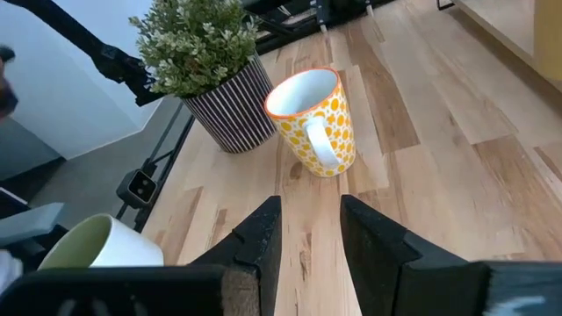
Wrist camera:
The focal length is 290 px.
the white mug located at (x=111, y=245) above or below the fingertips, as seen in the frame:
below
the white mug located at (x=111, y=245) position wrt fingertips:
left 8 inches, down 5 inches, forward 6 inches
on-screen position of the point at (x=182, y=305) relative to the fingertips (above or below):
below
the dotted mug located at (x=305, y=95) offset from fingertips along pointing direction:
10 inches
